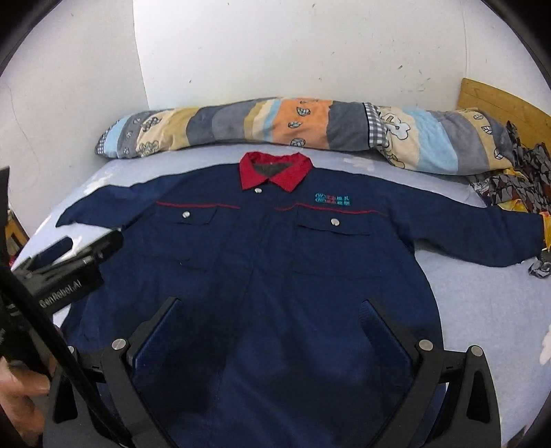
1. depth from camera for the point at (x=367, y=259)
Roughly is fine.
approx. 0.27 m
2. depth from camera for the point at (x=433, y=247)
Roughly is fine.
approx. 0.28 m
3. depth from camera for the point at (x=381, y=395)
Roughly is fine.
approx. 0.15 m
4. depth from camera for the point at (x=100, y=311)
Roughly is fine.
approx. 0.23 m
